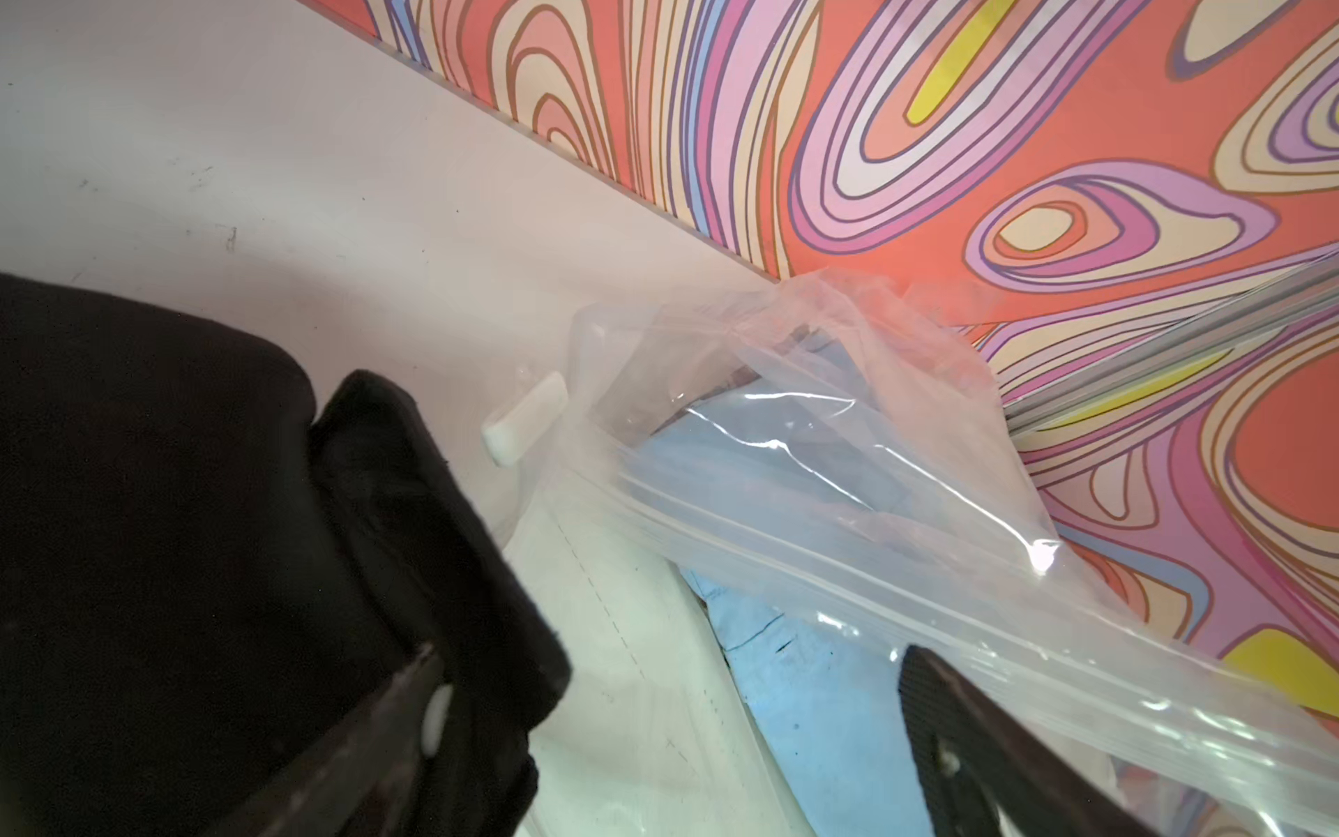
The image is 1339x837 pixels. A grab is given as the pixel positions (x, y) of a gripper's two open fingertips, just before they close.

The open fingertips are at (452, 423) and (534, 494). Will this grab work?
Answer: Yes

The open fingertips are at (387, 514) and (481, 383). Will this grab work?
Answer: No

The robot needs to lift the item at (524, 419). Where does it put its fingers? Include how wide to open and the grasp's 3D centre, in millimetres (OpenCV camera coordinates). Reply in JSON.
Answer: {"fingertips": [[485, 403], [552, 464]], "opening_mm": 41, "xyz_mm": [-73, 10, 222]}

